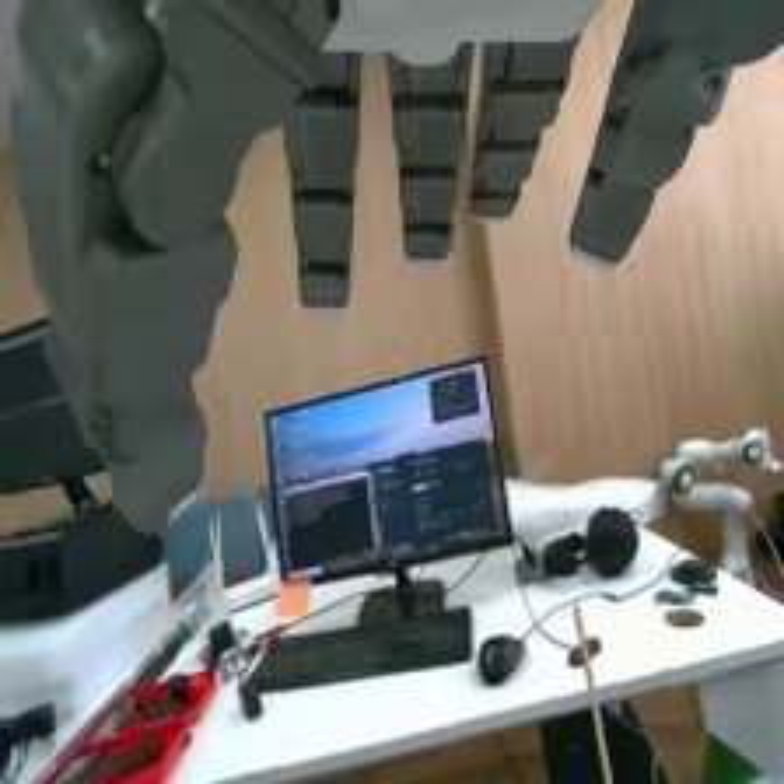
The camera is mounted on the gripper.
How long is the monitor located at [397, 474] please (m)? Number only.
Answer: 0.514
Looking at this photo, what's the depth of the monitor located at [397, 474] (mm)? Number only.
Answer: 1082
